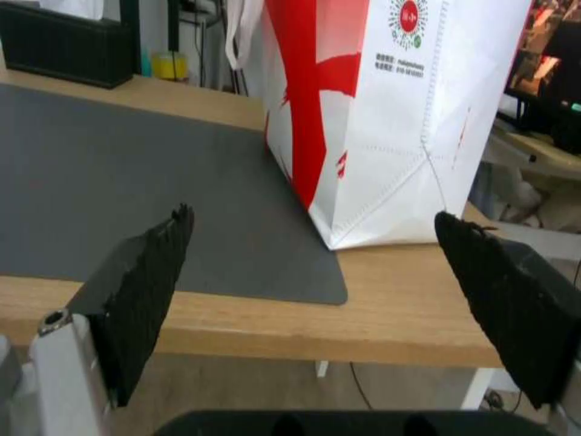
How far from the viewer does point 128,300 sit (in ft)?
0.265

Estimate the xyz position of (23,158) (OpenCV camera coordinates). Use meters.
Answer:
(-0.367, -0.058, 0.401)

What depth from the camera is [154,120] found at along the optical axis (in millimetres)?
578

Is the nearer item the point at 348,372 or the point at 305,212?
the point at 305,212

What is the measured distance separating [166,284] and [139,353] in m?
0.021

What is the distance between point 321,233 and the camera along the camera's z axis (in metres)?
0.380

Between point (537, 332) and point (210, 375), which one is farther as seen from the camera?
point (210, 375)

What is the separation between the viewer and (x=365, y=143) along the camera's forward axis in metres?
0.328

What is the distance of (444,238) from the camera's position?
12.3 centimetres

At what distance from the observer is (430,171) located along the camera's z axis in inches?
14.47

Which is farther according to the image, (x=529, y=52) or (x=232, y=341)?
(x=529, y=52)

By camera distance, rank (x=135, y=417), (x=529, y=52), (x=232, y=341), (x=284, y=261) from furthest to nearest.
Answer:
(x=529, y=52), (x=135, y=417), (x=284, y=261), (x=232, y=341)

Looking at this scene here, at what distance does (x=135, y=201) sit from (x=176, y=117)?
0.268 meters

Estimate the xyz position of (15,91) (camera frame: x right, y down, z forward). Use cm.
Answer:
(-50.3, -16.8, 53.7)

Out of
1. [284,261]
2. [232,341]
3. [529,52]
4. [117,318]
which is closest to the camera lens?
[117,318]

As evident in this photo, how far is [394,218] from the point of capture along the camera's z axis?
1.244 ft

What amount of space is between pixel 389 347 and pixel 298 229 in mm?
162

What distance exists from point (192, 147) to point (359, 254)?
1.073ft

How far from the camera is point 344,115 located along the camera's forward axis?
31.3cm

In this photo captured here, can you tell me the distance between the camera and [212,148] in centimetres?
54.0

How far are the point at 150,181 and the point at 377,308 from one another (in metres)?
0.334

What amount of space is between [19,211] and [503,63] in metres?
0.577

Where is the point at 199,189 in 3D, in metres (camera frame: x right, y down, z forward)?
(-0.134, -0.028, 0.435)
